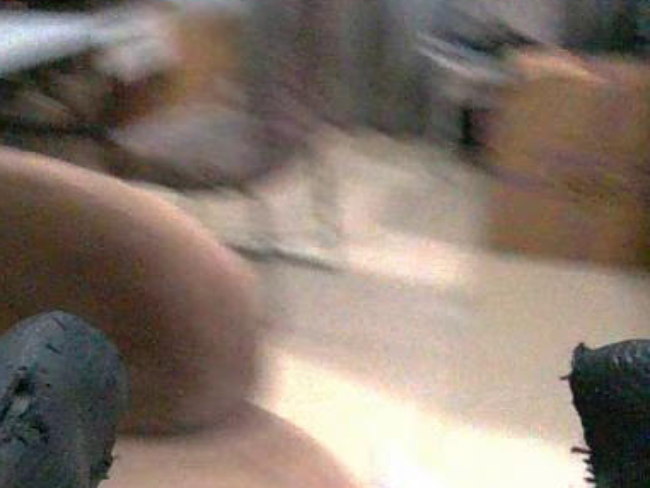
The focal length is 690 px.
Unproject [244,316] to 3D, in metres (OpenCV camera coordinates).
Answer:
(-0.091, 0.083, 0.777)

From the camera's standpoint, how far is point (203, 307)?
75.5cm

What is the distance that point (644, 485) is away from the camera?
0.080 m

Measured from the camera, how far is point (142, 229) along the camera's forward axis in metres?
0.754

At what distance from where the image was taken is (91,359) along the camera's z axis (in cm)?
8.4

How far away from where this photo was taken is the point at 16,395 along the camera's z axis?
0.230ft

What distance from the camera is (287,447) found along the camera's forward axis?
79.3 centimetres

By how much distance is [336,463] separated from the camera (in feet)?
2.590

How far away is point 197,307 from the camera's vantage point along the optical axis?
75.3 centimetres

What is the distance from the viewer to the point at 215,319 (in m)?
0.759
